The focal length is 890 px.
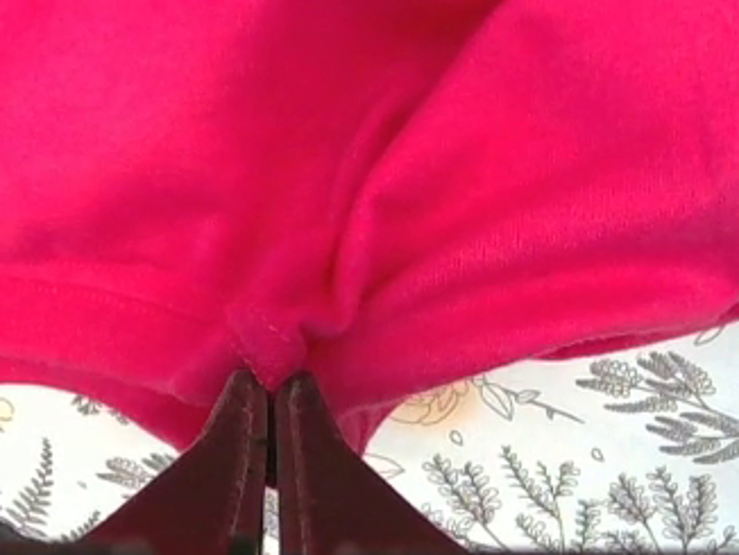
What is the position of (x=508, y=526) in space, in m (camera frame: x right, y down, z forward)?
(0.039, 0.071, 0.257)

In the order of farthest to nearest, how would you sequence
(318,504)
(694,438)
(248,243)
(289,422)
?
1. (694,438)
2. (248,243)
3. (289,422)
4. (318,504)

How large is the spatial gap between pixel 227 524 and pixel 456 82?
10.0cm

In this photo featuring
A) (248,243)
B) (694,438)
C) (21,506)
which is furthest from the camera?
(21,506)

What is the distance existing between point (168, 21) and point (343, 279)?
57 millimetres

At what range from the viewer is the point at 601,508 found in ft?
0.827

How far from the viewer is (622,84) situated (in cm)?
15.5

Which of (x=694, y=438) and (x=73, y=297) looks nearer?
(x=73, y=297)

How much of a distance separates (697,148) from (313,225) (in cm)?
6.9

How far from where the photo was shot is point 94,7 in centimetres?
16.1

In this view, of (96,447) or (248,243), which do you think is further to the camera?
(96,447)

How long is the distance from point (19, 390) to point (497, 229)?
0.166 m

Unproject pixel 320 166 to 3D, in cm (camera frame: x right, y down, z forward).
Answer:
(-1.0, -2.1, 17.3)

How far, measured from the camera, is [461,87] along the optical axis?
0.159m

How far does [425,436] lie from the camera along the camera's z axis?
0.250 meters

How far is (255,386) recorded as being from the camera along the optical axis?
5.23 inches

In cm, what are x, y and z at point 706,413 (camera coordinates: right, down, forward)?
(8.7, 3.5, 24.0)

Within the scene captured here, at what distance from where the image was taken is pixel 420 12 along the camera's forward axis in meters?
0.162

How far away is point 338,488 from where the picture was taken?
0.306ft

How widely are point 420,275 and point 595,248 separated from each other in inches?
1.20

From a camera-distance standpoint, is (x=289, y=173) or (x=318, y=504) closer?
(x=318, y=504)

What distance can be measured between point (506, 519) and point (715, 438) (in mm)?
60

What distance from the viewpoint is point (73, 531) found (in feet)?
0.895
